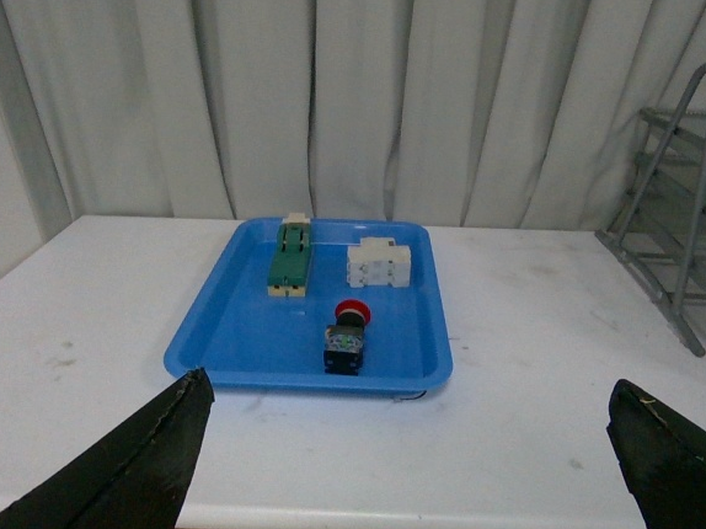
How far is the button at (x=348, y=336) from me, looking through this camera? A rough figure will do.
47 centimetres
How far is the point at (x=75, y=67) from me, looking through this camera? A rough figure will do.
63 centimetres
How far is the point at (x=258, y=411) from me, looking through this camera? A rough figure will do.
43 centimetres
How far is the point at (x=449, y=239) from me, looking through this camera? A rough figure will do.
72 centimetres
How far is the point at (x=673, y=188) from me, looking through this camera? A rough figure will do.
60 centimetres
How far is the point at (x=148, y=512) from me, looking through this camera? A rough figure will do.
8 centimetres
